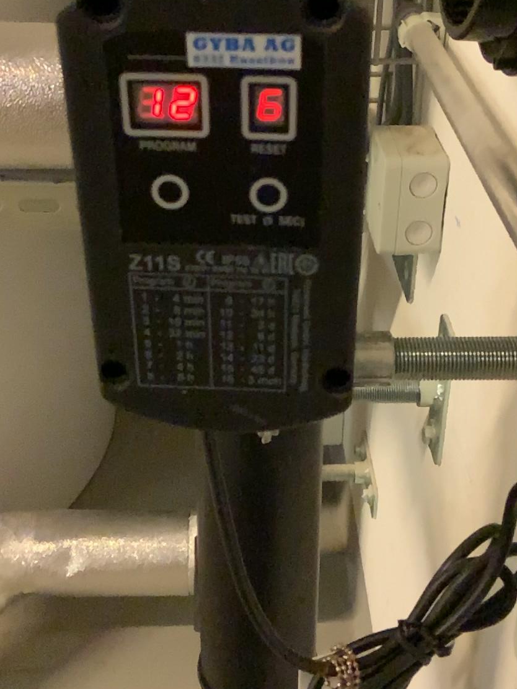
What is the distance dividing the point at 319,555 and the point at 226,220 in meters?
1.29

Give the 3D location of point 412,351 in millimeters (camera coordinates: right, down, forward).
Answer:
(67, 3, 434)

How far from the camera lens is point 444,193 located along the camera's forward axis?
0.72 m

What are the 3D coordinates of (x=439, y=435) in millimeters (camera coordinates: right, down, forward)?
(138, 69, 758)

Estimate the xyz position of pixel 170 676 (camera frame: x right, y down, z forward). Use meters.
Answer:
(-0.11, 0.42, 1.27)

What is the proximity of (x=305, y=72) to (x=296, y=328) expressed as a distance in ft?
0.22

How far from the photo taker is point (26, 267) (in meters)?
1.29

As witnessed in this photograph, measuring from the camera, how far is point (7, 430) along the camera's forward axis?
1.35 meters

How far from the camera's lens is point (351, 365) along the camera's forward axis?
273mm

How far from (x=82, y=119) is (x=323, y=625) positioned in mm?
1121

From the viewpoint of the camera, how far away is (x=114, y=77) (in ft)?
0.77

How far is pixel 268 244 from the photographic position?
0.25 m

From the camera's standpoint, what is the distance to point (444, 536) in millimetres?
794

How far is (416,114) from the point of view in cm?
74

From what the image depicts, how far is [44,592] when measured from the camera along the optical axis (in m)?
1.24

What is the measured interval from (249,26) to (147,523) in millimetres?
1041
